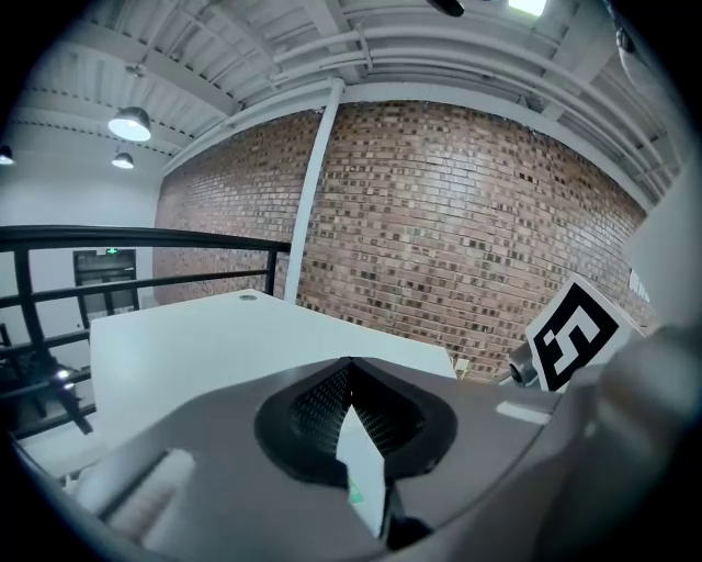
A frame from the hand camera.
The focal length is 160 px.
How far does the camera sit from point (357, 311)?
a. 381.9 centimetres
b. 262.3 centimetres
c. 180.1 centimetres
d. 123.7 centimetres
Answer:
d
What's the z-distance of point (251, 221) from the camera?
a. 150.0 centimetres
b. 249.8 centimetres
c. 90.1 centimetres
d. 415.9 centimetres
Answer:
a
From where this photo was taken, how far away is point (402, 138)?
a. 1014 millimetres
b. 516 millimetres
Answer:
a
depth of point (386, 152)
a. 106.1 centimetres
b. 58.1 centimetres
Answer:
a
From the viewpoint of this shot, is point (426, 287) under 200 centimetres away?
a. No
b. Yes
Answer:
b
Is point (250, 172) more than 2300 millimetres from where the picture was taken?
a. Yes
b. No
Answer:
b
